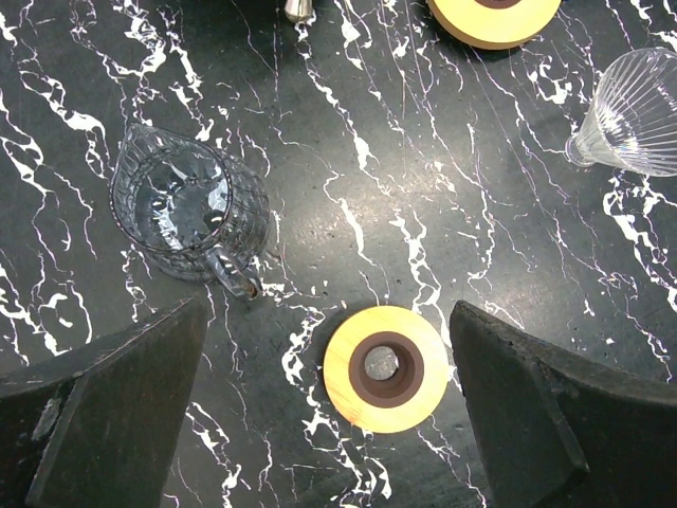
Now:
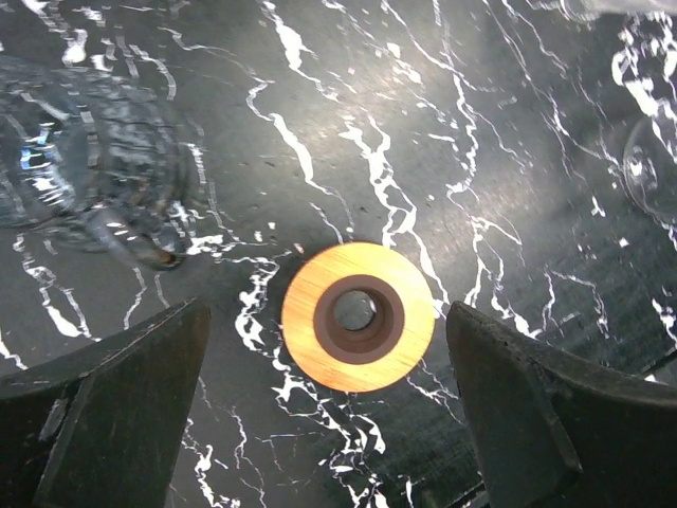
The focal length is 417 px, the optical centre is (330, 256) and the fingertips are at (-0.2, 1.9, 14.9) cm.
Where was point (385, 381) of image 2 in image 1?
[400, 426]
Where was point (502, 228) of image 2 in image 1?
[509, 313]
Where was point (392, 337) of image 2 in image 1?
[411, 388]
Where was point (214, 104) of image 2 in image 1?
[297, 184]
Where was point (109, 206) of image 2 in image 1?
[223, 246]
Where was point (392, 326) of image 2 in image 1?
[413, 378]
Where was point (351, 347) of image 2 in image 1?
[376, 392]
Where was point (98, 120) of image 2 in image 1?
[230, 185]
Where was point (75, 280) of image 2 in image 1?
[160, 302]
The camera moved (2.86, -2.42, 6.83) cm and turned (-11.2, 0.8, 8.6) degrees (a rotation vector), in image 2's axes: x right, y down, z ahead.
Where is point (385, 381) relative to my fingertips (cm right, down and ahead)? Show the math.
Same point in image 1: (400, 426)
Lens distortion: small
Without the rotation = (400, 426) rotated by (11.2, -0.8, -8.6) degrees = (408, 326)
Shift in y = 326 − 381 = -55 px
Pixels from centre = 326 − 256 = 70 px
Depth = (focal length × move down − pixels from centre × move ahead) ÷ shift = (417 × (-2.42) − 70 × 6.83) ÷ (-55) = (-1009.14 − 478.1) ÷ (-55) = -1487.24 ÷ (-55) = 27.0 cm
Right of the camera = (x − centre x) × depth ÷ focal length = (385 − 330) × 27.0 ÷ 417 = 3.6 cm
Down from the camera = (y − centre y) × depth ÷ focal length = (381 − 256) × 27.0 ÷ 417 = 8.1 cm
Offset = (right, down, depth) − fingertips = (3.6, 8.1, 27.0) − (-0.2, 1.9, 14.9) = (3.8, 6.2, 12.1) cm
Between the fingers? no
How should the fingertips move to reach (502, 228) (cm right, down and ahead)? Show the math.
Same point in image 1: (509, 313)
Lens distortion: small
Without the rotation = (509, 313) rotated by (11.2, -0.8, -8.6) degrees = (502, 205)
Shift in y = 205 − 228 = -23 px
Pixels from centre = 205 − 256 = -51 px
Depth = (focal length × move down − pixels from centre × move ahead) ÷ shift = (417 × (-2.42) − (-51) × 6.83) ÷ (-23) = (-1009.14 − (-348.33)) ÷ (-23) = -660.81 ÷ (-23) = 28.7 cm
Right of the camera = (x − centre x) × depth ÷ focal length = (502 − 330) × 28.7 ÷ 417 = 11.8 cm
Down from the camera = (y − centre y) × depth ÷ focal length = (228 − 256) × 28.7 ÷ 417 = -1.9 cm
Offset = (right, down, depth) − fingertips = (11.8, -1.9, 28.7) − (-0.2, 1.9, 14.9) = (12.0, -3.8, 13.8) cm
Between the fingers? no
